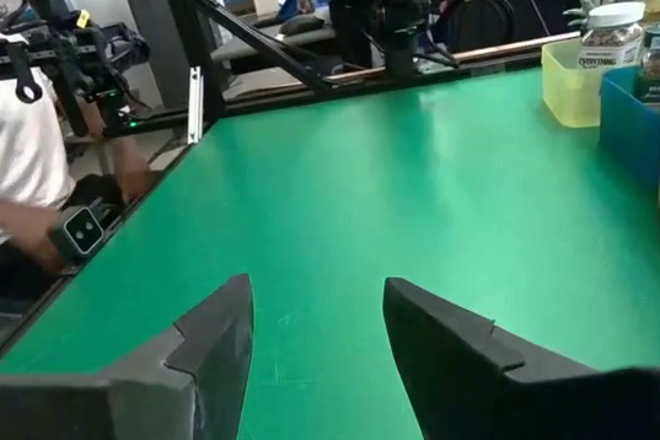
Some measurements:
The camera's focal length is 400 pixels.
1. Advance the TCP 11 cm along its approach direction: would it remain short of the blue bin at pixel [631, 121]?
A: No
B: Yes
B
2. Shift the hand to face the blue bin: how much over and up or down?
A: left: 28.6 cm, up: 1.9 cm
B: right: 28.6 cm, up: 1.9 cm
B
